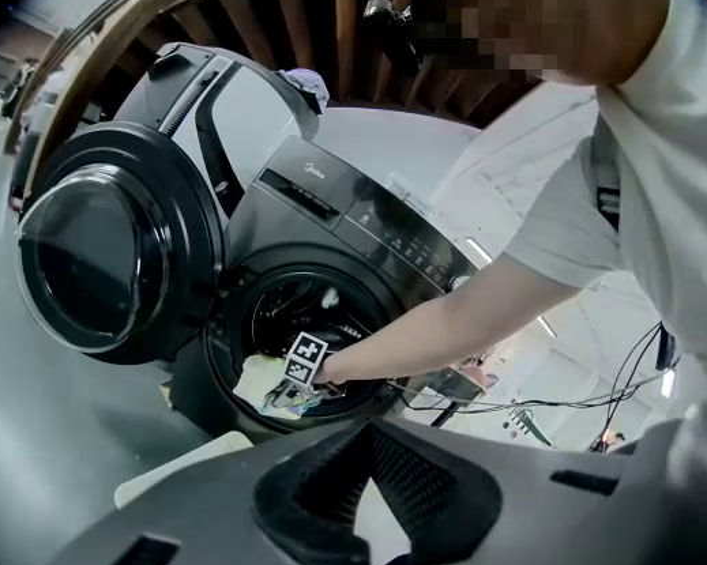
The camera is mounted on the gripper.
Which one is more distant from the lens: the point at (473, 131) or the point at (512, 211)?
the point at (512, 211)
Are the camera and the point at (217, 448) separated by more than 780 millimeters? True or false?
false
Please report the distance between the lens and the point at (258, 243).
403 millimeters
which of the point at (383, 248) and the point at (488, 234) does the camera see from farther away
the point at (488, 234)
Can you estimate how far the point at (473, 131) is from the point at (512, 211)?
1291 millimeters
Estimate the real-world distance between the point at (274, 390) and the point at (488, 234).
3841 millimeters
